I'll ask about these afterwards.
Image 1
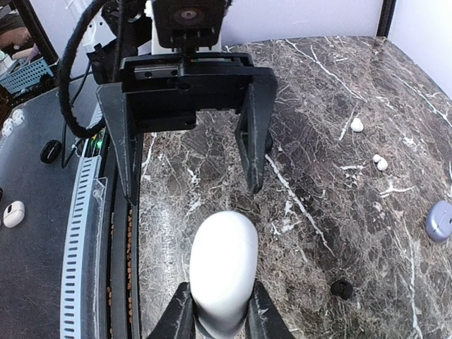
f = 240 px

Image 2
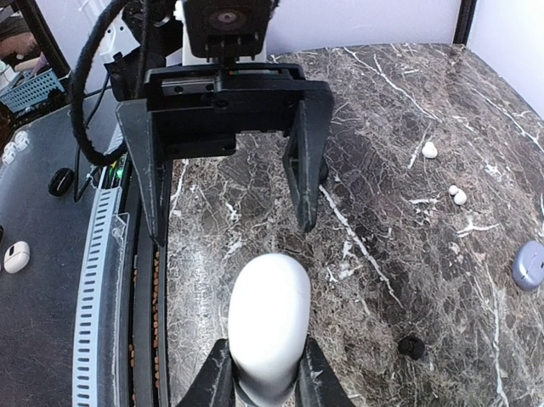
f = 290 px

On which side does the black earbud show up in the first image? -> right
